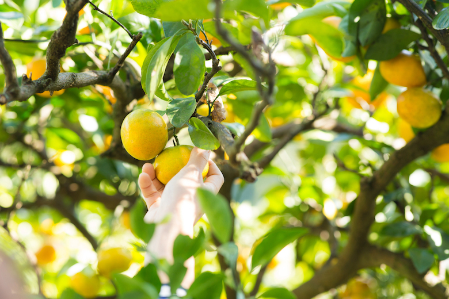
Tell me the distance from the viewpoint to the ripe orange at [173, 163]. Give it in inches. 21.2
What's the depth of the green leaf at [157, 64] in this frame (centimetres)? 46.4
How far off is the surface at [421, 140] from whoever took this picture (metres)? 0.772
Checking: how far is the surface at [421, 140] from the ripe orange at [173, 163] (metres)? 0.487
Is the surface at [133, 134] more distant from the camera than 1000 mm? No
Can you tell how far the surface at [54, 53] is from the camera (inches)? 17.7
